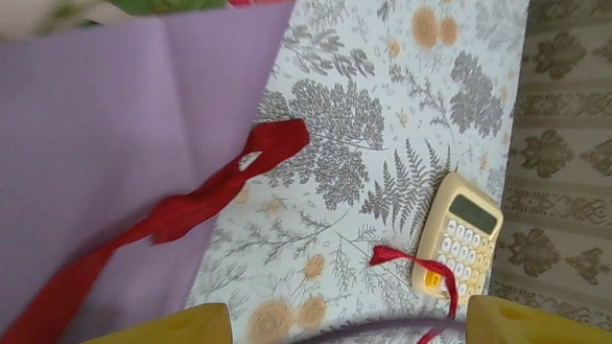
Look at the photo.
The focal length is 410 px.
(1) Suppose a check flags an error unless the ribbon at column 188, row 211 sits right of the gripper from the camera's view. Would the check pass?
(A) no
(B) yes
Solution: (A)
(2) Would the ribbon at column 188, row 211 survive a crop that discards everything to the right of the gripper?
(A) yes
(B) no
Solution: (A)
